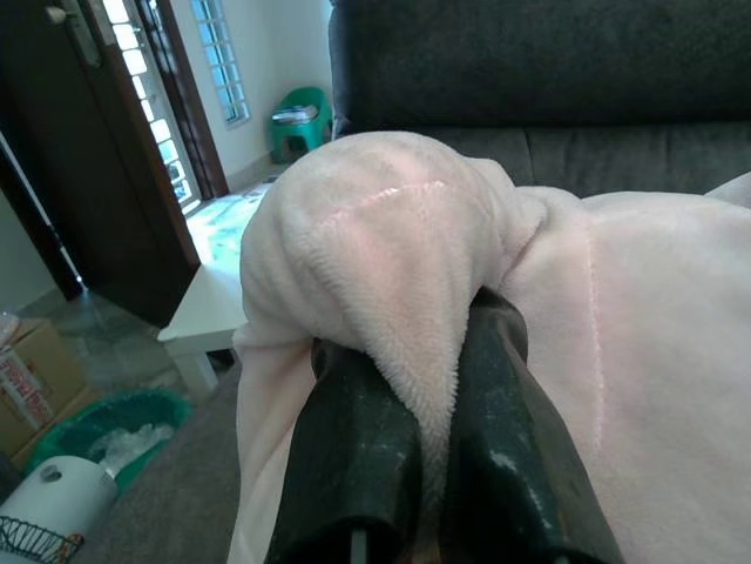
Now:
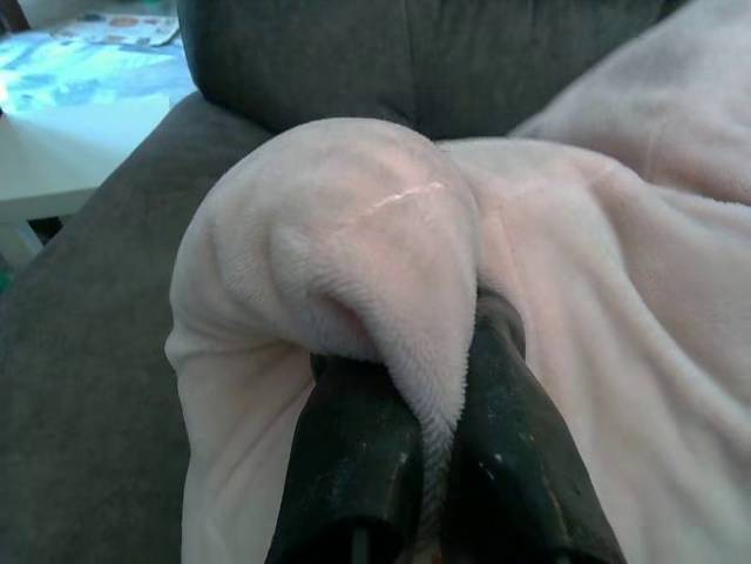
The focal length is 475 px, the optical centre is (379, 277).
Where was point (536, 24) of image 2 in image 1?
[671, 171]
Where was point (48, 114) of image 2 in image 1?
[232, 263]
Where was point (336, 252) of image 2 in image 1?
moved
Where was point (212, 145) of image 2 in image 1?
hidden
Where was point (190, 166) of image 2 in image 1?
hidden
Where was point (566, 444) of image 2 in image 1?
on the gripper
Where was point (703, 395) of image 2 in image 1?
out of view
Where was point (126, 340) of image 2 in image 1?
hidden
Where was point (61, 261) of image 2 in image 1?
[224, 405]
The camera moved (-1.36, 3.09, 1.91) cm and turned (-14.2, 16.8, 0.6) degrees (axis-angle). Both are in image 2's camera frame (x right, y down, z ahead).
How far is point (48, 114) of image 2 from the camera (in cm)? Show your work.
Match in image 1: (232, 263)
Lens distortion: small
Without the rotation = (232, 263) rotated by (14.2, -16.8, -0.6) degrees = (46, 132)
Parallax in y = 132 - 114 = 18 px
Pixels from centre = 132 - 277 = -145 px
Depth = (focal length · move down - pixels from centre · move ahead) / parallax = (475 · 3.09 - (-145) · 1.91) / 18 = (1467.75 - (-276.95)) / 18 = 1744.7 / 18 = 96.9 cm
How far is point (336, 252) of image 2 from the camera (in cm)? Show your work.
Match in image 1: it moved, so can't triangulate
Estimated depth ≈ 5.7 cm
